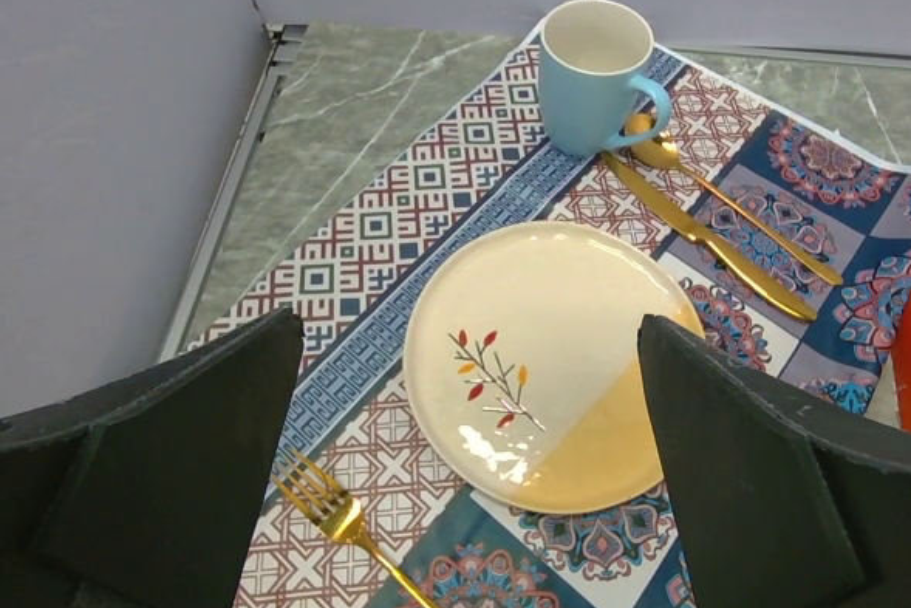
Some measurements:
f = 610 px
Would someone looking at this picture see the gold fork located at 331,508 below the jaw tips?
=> yes
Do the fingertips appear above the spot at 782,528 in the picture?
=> yes
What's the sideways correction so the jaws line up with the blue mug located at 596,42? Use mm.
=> 82 mm to the right
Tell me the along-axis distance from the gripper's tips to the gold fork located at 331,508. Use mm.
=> 34 mm
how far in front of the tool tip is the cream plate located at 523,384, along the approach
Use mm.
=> 112 mm
